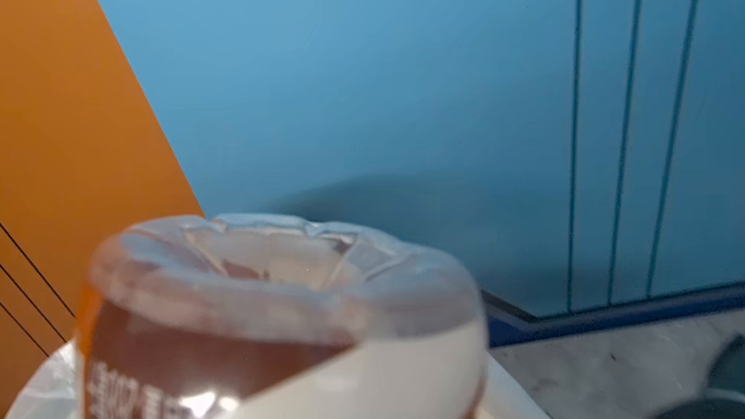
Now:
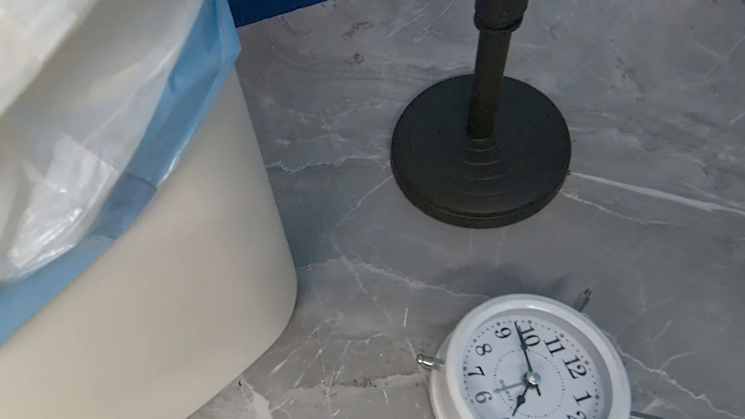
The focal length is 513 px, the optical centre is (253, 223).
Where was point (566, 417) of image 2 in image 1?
out of view
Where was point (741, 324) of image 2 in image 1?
out of view
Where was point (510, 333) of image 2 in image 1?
out of view
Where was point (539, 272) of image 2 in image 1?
out of view
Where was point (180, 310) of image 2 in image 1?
out of view
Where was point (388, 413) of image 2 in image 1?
out of view
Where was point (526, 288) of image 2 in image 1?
out of view
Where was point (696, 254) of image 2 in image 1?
out of view
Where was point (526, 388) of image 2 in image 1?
out of view
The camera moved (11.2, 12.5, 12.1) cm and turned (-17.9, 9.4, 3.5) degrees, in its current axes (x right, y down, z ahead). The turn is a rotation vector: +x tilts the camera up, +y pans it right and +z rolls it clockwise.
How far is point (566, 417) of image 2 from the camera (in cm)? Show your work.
Same point in image 1: out of view, so can't triangulate
Depth: about 24.4 cm
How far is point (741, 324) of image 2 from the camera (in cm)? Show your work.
Same point in image 1: out of view, so can't triangulate
Depth: about 27.4 cm
